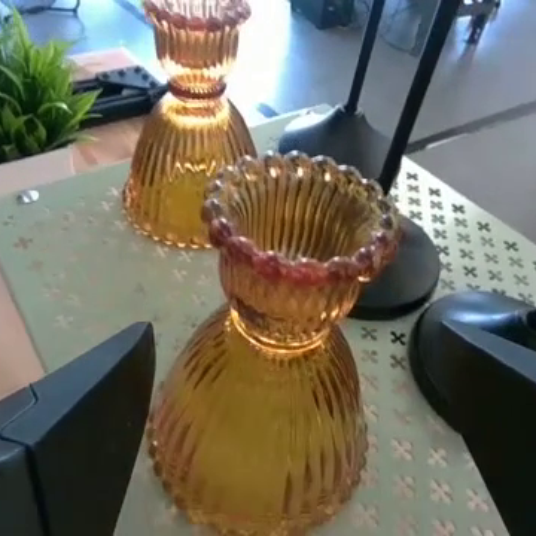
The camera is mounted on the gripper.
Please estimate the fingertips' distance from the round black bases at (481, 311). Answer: Close to 9.5 centimeters.
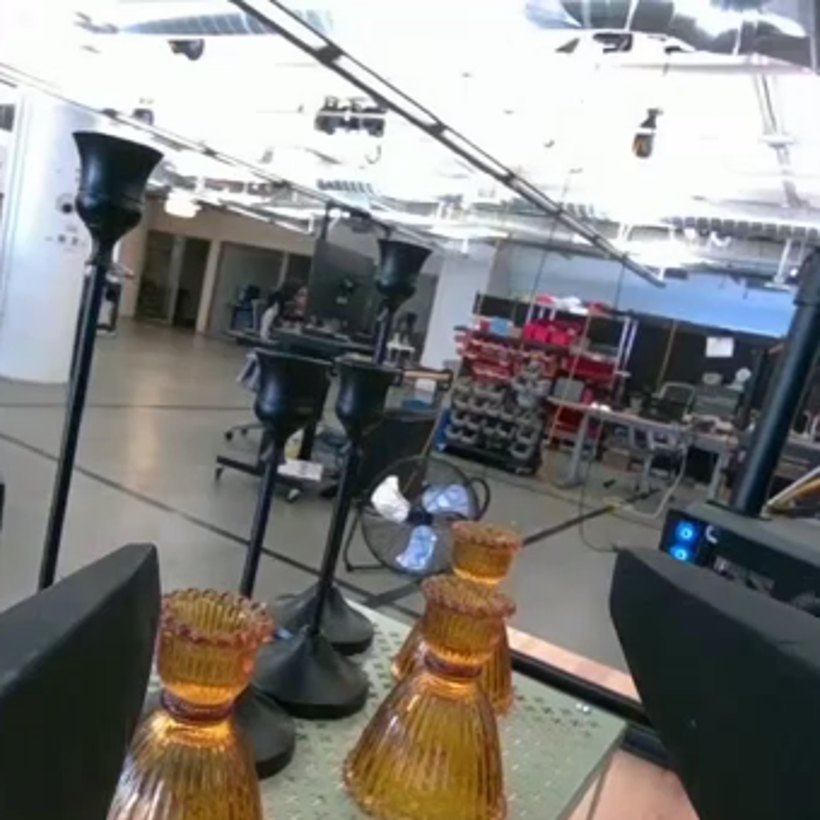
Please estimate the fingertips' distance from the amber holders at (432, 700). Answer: Close to 22.2 centimeters.
